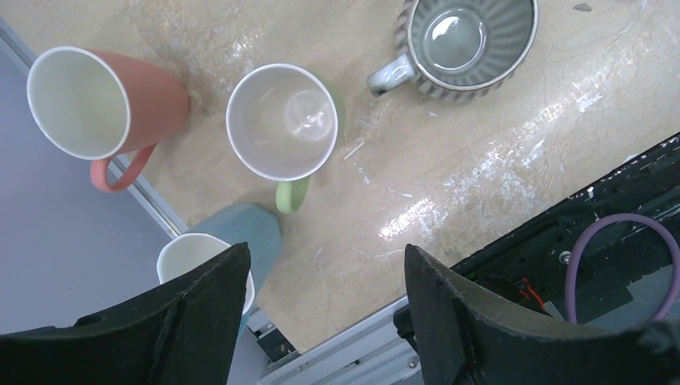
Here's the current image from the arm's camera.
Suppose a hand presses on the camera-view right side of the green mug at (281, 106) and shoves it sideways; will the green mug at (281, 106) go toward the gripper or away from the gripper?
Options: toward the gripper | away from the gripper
away from the gripper
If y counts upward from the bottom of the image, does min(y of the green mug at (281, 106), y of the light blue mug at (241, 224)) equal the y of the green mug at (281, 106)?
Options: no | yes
no
